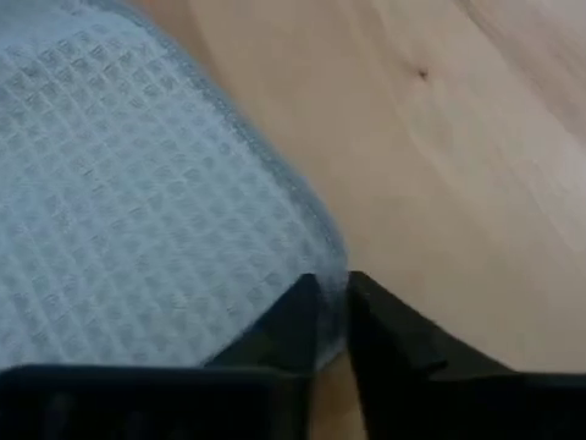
What distance separates pixel (364, 230) from the camera?
Answer: 4.5 in
Checking: how far is pixel (481, 146) from my camera right now?
Answer: 4.8 in
Depth to pixel (415, 269), please.
Answer: 4.3 in
If I'm looking through this camera, how far away is pixel (463, 132)?
Answer: 4.8 in
distance from camera to pixel (513, 330)?
Answer: 4.0 in
Depth to pixel (479, 199), please.
Answer: 4.5 in
How distant is pixel (481, 146) from pixel (479, 199)?
Answer: 0.7 in
What's the distance from my viewpoint to pixel (277, 109)?
Answer: 5.1 in
